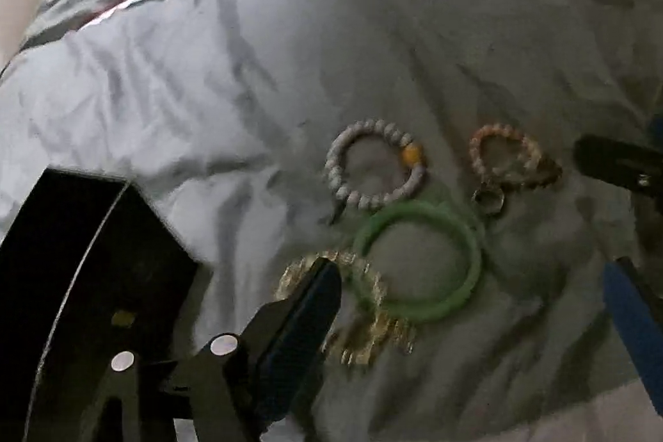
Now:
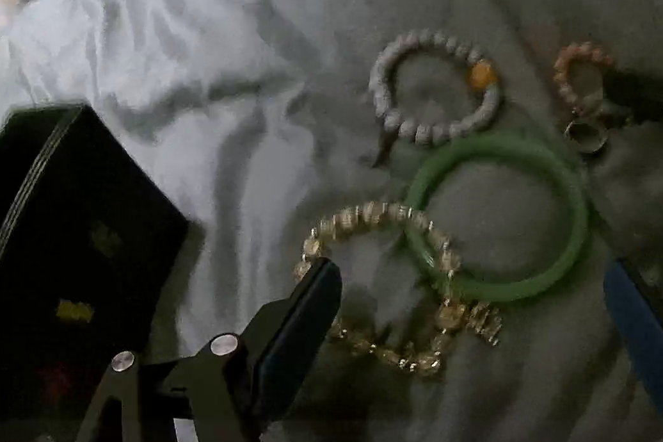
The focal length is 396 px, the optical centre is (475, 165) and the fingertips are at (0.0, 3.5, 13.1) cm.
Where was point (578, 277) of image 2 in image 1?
[474, 304]
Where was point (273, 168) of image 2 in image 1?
[258, 225]
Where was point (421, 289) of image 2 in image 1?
[360, 310]
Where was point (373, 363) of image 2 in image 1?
[325, 358]
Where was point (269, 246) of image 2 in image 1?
[256, 281]
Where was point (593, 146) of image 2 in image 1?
[494, 208]
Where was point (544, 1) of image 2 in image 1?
[468, 86]
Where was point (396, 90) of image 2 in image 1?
[346, 168]
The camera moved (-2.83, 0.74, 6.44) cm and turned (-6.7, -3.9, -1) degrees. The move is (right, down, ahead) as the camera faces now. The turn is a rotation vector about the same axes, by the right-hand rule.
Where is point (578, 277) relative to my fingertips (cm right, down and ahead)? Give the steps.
Same point in image 1: (474, 304)
Lens distortion: too large to triangulate
Depth ≈ 14.7 cm
Right of the camera ≈ 4.0 cm
Down from the camera ≈ 4.4 cm
Offset = (right, down, depth) - fingertips = (4.0, 4.4, 14.7) - (0.0, 3.5, 13.1) = (4.0, 0.9, 1.6) cm
Would the fingertips close on that exact spot? maybe
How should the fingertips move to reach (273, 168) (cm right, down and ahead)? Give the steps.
Same point in image 1: (258, 225)
Lens distortion: too large to triangulate
Depth ≈ 14.3 cm
Right of the camera ≈ -8.1 cm
Down from the camera ≈ 0.1 cm
Offset = (right, down, depth) - fingertips = (-8.1, 0.1, 14.3) - (0.0, 3.5, 13.1) = (-8.1, -3.4, 1.2) cm
Would the fingertips close on that exact spot? no
